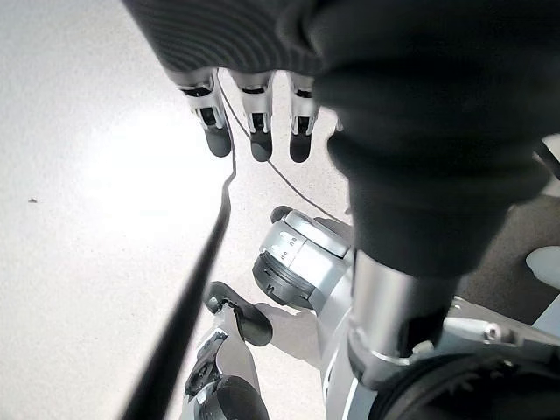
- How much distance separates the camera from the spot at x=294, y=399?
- Approximately 26.3 inches.
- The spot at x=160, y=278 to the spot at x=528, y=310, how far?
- Looks like 36.3 inches.
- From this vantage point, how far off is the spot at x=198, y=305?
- The camera is 25.2 inches from the spot at x=198, y=305.
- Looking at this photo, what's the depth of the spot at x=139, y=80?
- Approximately 25.1 inches.
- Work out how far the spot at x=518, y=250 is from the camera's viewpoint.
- Estimated at 27.2 inches.
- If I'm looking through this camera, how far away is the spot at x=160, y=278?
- Approximately 25.2 inches.
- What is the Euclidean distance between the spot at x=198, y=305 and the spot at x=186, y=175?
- Around 12.3 inches, point to point.
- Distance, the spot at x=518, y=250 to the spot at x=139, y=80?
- About 40.2 inches, straight-line.
